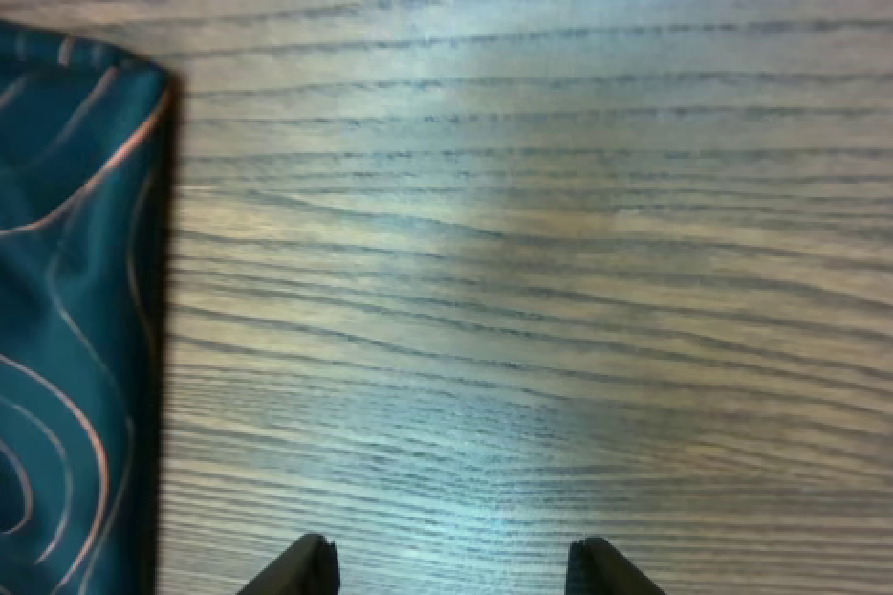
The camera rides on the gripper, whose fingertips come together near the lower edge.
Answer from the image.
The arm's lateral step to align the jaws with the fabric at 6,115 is 12 centimetres left.
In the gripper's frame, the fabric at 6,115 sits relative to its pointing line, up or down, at 6 centimetres up.
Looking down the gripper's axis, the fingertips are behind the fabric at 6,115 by 10 centimetres.
